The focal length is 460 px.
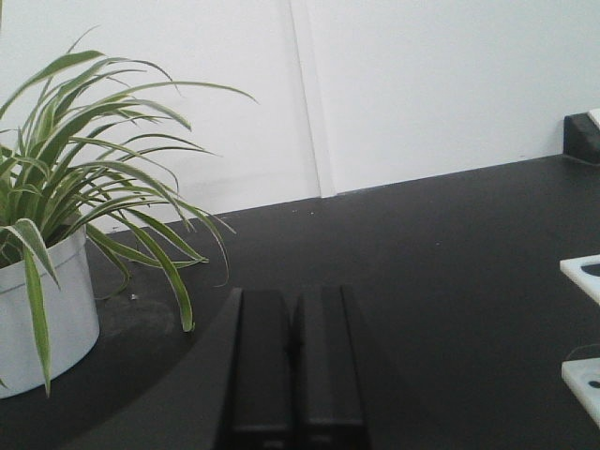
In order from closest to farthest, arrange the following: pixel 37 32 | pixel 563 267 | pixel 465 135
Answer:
pixel 563 267 → pixel 37 32 → pixel 465 135

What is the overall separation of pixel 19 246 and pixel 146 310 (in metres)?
0.181

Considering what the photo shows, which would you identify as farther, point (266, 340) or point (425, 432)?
point (266, 340)

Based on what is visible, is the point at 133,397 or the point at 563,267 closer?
the point at 563,267

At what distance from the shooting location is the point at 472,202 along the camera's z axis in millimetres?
699

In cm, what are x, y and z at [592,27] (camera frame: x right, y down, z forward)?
(50.4, -29.5, 77.7)

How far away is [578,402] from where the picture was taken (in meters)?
0.318

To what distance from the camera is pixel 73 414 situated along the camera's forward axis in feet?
1.284

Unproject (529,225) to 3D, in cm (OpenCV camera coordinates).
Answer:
(30.3, 2.7, 59.3)

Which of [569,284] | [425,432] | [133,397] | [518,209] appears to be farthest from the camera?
[518,209]

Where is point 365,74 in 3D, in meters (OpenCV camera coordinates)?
(0.126, -0.218, 0.781)

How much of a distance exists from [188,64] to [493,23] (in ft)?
1.652

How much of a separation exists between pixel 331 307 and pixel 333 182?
73.5 cm

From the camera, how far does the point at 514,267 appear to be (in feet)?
1.647

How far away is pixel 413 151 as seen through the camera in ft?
2.716

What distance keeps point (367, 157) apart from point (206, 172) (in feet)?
0.938

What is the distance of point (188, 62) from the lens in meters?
0.759

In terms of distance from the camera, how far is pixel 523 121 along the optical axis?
2.699 ft

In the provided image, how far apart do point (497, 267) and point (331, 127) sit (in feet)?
1.284

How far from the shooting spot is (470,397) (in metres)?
0.338

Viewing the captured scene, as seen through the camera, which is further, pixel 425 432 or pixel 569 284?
pixel 569 284

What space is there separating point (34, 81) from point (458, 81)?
25.57 inches

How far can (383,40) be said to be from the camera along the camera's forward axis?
0.765 meters
